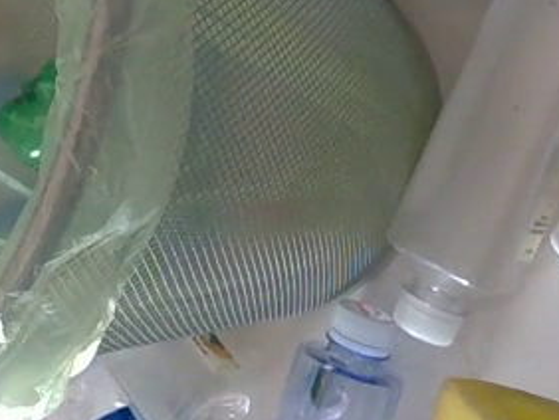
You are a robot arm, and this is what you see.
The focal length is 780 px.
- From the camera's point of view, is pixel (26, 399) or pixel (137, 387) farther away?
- Pixel (137, 387)
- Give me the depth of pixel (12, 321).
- About 0.190 meters
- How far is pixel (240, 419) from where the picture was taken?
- About 0.469 meters
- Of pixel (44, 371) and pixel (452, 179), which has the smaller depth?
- Pixel (44, 371)
